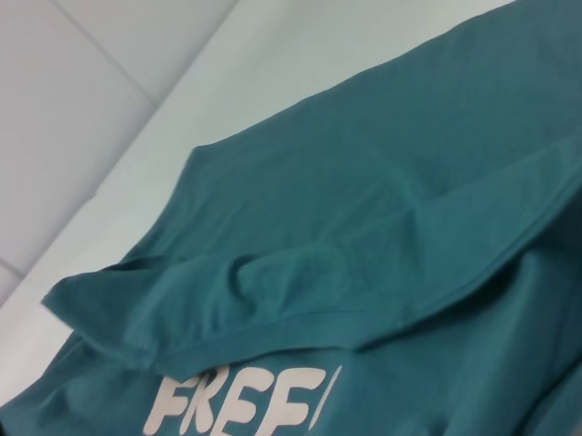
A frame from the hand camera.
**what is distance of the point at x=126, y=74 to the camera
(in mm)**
It's 1055 mm away.

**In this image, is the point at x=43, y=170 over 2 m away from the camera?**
No.

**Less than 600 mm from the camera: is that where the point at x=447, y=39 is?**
Yes.

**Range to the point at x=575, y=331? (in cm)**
Depth: 24.9 cm.

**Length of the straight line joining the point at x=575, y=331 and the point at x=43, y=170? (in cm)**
Estimated: 86.9 cm.

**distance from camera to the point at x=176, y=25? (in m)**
Close to 1.126 m.

